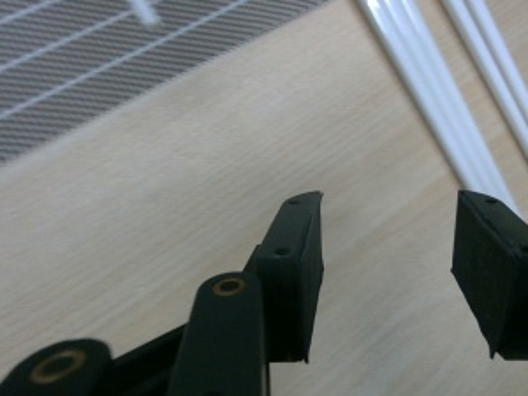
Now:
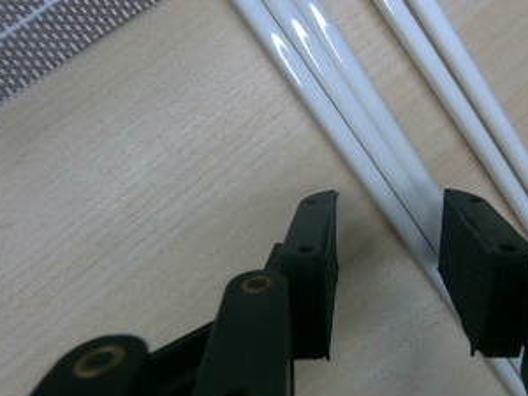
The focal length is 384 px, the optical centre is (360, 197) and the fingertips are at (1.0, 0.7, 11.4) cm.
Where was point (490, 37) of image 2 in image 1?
out of view
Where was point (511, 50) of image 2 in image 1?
out of view
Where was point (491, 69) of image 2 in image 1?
out of view
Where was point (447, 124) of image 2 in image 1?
[499, 120]
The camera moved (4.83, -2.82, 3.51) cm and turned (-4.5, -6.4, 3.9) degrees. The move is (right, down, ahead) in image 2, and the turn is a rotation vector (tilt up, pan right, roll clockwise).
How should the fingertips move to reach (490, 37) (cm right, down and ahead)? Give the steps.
In image 1: out of view, so can't triangulate
Estimated depth ≈ 12.2 cm
Right of the camera = (x - centre x) * depth / focal length = (490 - 360) * 12.2 / 384 = 4.1 cm
Down from the camera = (y - centre y) * depth / focal length = (37 - 197) * 12.2 / 384 = -5.1 cm
Offset = (right, down, depth) - fingertips = (4.1, -5.1, 12.2) - (1.0, 0.7, 11.4) = (3.1, -5.8, 0.8) cm
Between the fingers? no
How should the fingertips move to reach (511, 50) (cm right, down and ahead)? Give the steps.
In image 1: out of view, so can't triangulate
Estimated depth ≈ 12.3 cm
Right of the camera = (x - centre x) * depth / focal length = (511 - 360) * 12.3 / 384 = 4.8 cm
Down from the camera = (y - centre y) * depth / focal length = (50 - 197) * 12.3 / 384 = -4.7 cm
Offset = (right, down, depth) - fingertips = (4.8, -4.7, 12.3) - (1.0, 0.7, 11.4) = (3.8, -5.4, 0.9) cm
Between the fingers? no
